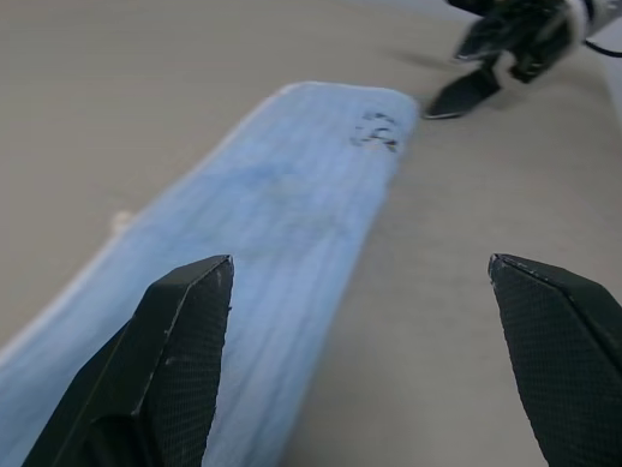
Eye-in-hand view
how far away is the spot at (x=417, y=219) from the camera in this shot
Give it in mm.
Roughly 267 millimeters
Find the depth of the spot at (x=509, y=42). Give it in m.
Roughly 0.35 meters
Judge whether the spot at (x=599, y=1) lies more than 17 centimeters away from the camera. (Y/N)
Y
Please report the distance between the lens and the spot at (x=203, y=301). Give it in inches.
Roughly 3 inches
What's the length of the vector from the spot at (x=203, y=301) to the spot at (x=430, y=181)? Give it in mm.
Roughly 238 millimeters
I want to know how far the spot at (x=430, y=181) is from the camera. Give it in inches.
Roughly 12 inches
